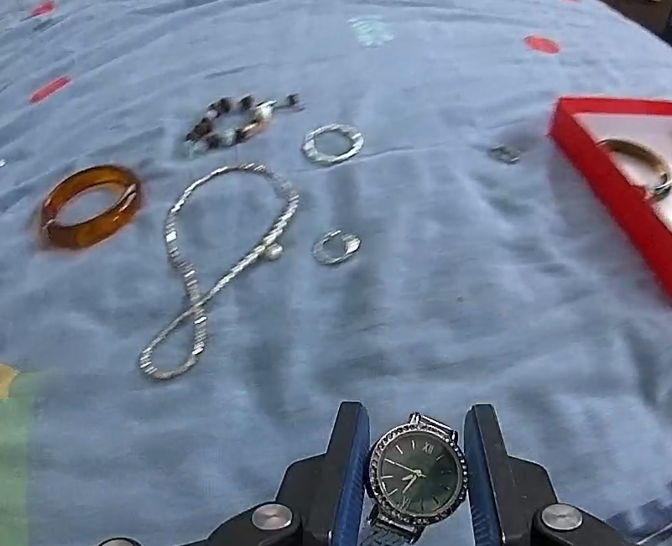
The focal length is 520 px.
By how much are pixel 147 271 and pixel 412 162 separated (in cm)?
18.9

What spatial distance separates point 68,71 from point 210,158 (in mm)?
270

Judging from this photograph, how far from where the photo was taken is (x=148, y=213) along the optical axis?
1.052ft

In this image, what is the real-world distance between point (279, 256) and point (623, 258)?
21.4 centimetres

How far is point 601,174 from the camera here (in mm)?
329

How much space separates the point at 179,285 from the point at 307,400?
0.101 metres

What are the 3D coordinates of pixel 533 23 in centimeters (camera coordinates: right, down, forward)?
(25.0, -33.5, 58.9)

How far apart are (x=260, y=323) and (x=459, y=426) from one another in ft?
0.375

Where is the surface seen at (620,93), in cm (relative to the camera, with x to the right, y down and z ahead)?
(28.8, -19.0, 45.2)

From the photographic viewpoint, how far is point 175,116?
395 mm

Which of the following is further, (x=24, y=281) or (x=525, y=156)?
(x=525, y=156)

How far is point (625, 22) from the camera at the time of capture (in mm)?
679

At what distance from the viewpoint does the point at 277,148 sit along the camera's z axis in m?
0.362

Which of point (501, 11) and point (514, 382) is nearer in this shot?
point (514, 382)

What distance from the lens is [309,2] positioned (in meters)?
0.593

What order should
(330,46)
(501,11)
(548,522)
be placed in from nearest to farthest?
(548,522), (330,46), (501,11)

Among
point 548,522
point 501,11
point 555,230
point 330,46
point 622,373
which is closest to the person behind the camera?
point 548,522

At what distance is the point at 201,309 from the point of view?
274 mm

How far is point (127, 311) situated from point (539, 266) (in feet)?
0.777

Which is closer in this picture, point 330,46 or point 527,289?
point 527,289

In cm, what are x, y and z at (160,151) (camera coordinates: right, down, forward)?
(-13.2, -9.0, 36.3)

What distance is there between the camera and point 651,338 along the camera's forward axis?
249mm

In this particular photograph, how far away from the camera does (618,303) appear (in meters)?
0.267
